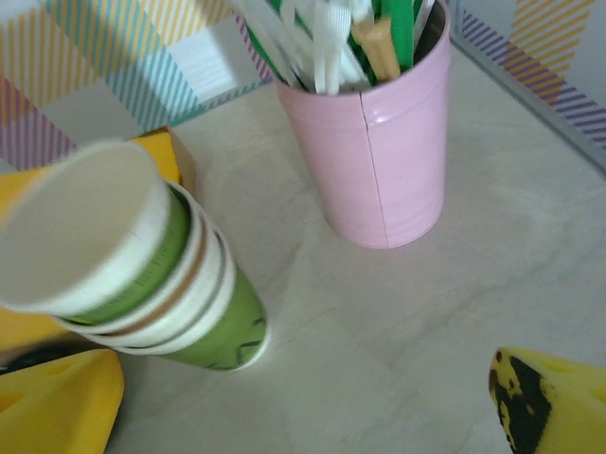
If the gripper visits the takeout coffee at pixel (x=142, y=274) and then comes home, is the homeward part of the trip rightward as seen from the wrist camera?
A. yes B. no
A
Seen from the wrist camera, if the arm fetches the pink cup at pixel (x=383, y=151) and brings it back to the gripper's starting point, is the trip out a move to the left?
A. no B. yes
A
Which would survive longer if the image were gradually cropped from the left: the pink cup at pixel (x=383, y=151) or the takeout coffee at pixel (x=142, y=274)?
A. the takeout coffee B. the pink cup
B
